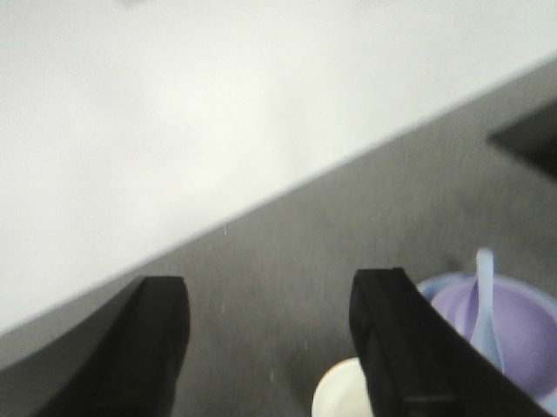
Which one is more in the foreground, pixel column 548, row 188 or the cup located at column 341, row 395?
the cup located at column 341, row 395
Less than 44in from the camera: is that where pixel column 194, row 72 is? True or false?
true
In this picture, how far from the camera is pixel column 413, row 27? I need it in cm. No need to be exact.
about 69cm
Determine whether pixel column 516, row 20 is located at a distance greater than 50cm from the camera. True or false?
true
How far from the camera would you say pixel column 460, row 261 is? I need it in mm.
about 591mm
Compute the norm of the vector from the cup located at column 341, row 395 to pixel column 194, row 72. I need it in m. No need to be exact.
about 0.42m
